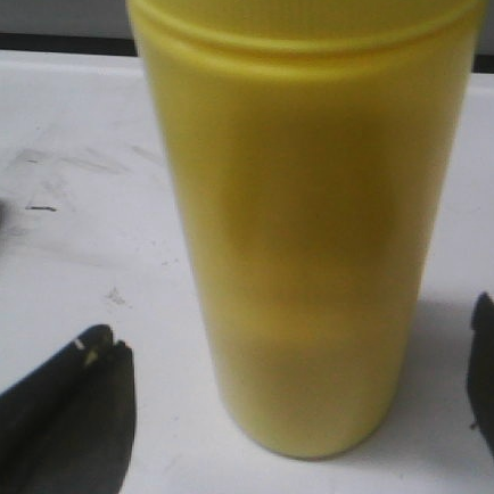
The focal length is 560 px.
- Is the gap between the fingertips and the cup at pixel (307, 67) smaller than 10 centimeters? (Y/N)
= Y
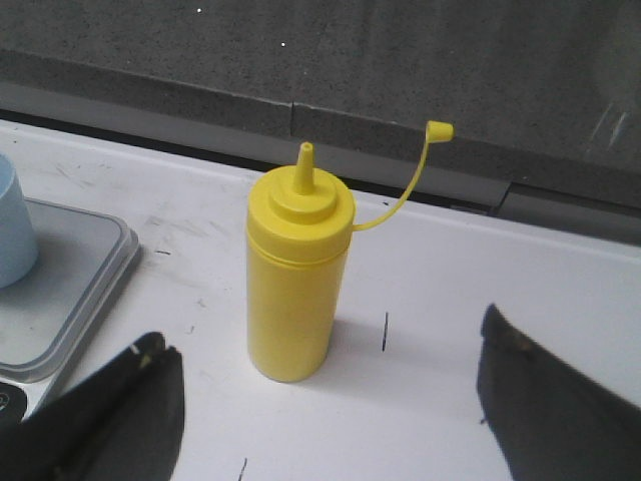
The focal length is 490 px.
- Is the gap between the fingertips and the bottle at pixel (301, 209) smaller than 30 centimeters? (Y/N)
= Y
